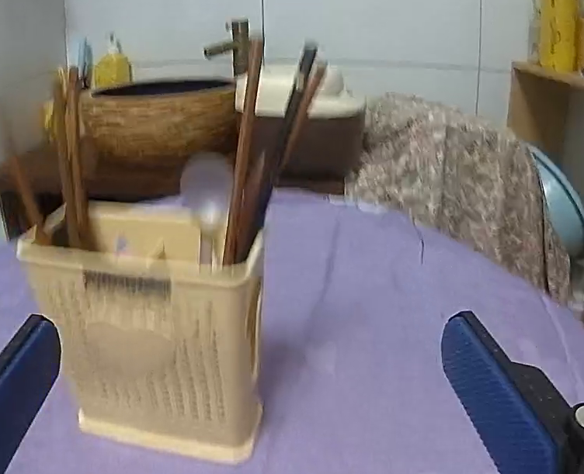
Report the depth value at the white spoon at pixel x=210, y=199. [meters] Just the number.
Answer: 0.286
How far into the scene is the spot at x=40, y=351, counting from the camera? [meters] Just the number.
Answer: 0.097
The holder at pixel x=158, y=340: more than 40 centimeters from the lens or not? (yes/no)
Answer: no
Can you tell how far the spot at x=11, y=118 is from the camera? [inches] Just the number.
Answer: 39.1
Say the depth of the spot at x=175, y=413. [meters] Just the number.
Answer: 0.290
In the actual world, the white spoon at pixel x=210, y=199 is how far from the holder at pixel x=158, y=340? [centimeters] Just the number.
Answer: 9.0
